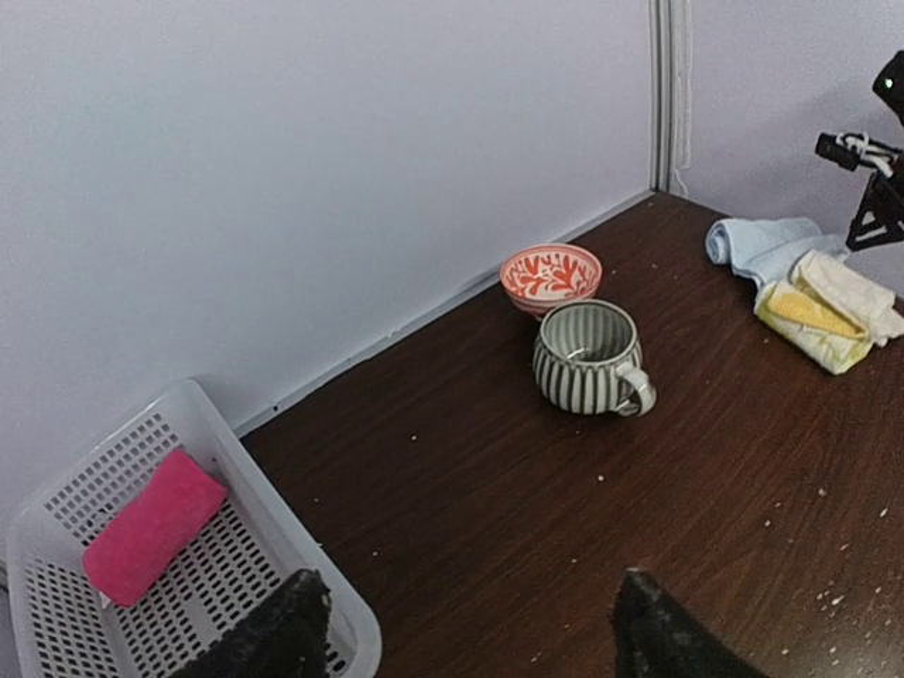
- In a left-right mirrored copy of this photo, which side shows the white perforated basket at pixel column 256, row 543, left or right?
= right
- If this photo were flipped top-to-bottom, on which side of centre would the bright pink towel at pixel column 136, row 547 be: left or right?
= left
